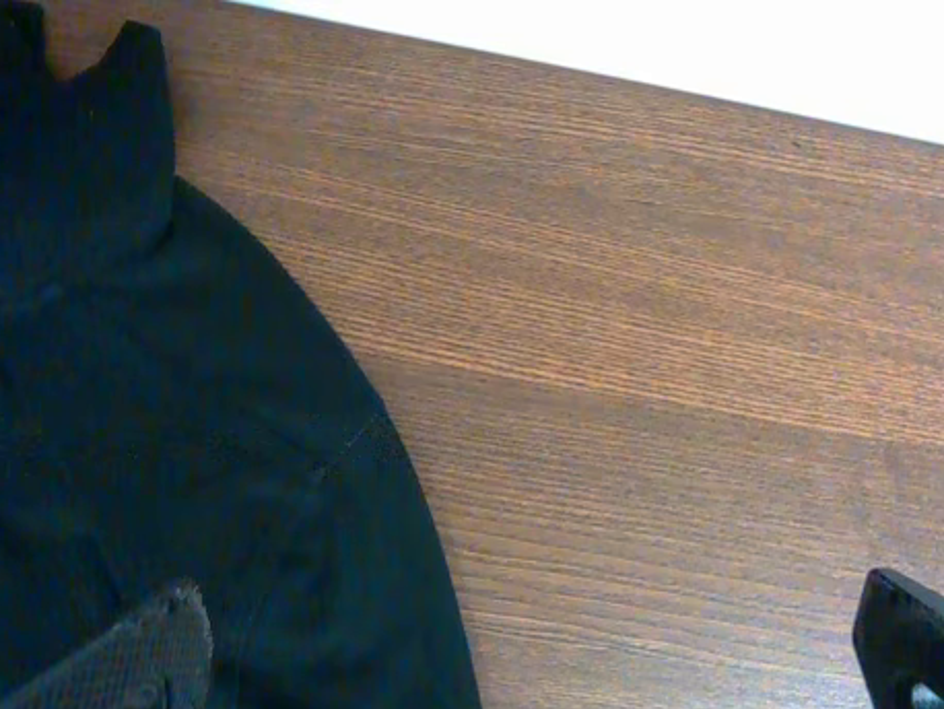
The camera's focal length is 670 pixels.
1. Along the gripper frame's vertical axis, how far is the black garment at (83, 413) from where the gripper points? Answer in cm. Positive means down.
5.4
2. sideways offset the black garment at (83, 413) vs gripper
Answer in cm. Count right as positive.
-17.4
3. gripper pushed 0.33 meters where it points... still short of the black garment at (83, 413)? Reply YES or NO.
NO
